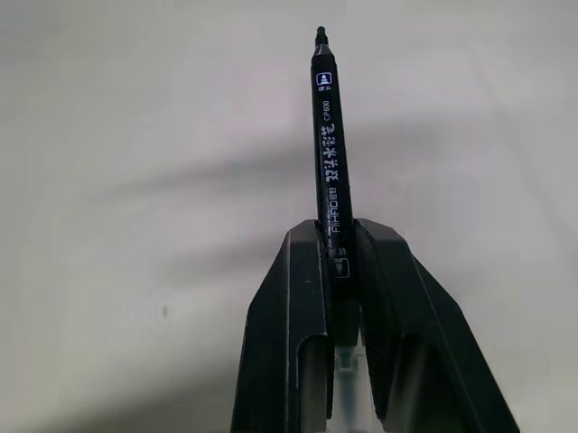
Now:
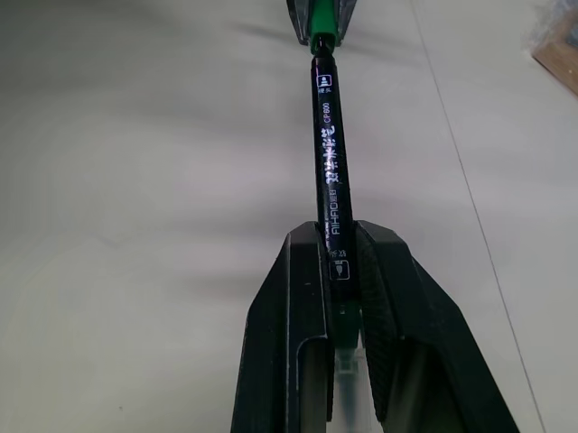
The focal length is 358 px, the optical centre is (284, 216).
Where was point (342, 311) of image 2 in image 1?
moved
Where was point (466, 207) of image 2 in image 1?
out of view
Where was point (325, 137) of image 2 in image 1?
moved
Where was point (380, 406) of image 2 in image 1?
on the gripper
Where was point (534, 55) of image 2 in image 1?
out of view
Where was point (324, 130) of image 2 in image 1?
moved
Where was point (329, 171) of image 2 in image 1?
moved
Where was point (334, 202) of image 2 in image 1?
moved
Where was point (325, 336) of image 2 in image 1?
on the gripper
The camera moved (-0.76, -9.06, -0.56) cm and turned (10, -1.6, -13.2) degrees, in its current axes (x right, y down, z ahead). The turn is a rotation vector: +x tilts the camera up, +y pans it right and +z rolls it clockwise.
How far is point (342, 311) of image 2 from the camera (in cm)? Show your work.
Match in image 1: it moved, so can't triangulate
Estimated depth ≈ 8.7 cm
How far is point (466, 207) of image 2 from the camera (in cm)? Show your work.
Match in image 1: out of view, so can't triangulate
Estimated depth ≈ 30.4 cm
